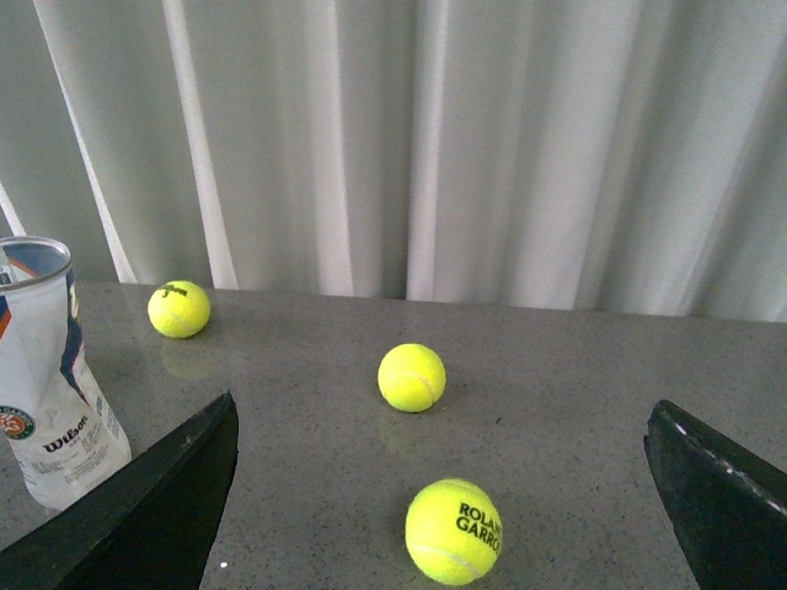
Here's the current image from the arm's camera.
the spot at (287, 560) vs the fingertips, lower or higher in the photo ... lower
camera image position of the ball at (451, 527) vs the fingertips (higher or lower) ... lower
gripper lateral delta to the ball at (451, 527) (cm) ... 3 right
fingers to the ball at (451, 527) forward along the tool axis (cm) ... 13
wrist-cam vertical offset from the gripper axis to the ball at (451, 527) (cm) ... 22 down
